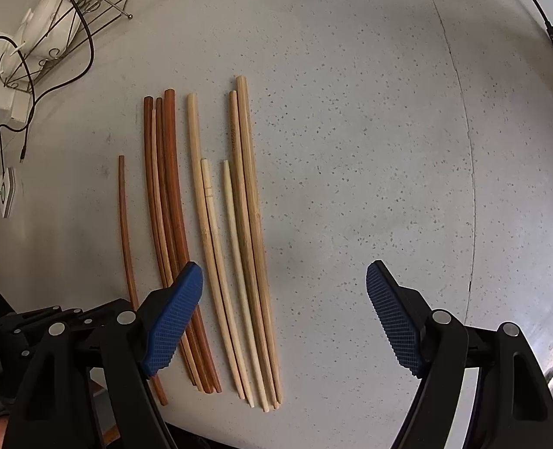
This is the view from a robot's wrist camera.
Looking through the camera, the spot at pixel (491, 286) is about 129 millimetres away.
The real-world distance between the spot at pixel (302, 40) and the spot at pixel (398, 96) is approximately 77 millimetres.
Weighing the spot at pixel (161, 327) against the spot at pixel (398, 96) for camera distance, the nearer is the spot at pixel (161, 327).
The camera depth at the spot at pixel (462, 244) is 135 millimetres.
Measured in 3D, the distance from the spot at pixel (491, 286) to the spot at pixel (377, 209) is 99 millimetres.
